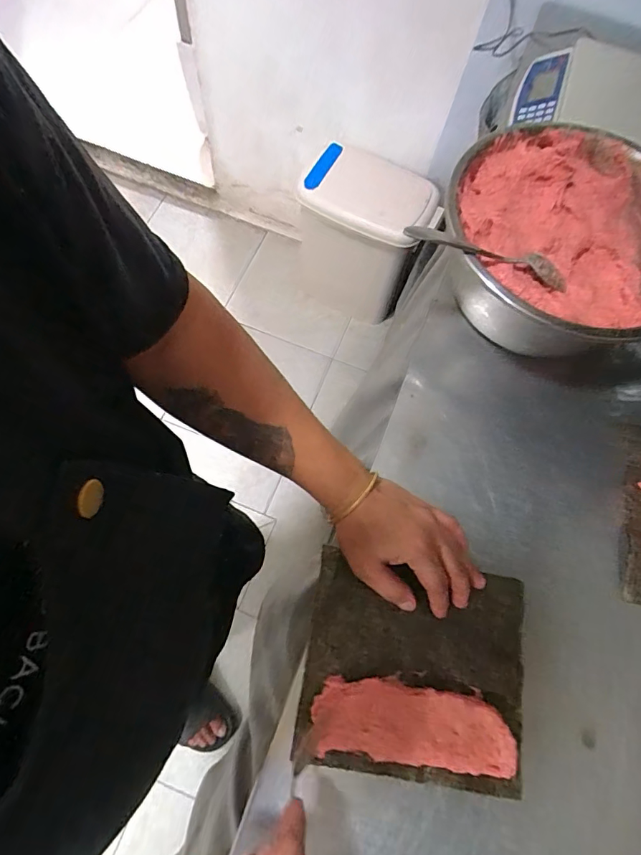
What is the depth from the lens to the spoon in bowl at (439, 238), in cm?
46.5
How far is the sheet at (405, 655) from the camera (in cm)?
42.5
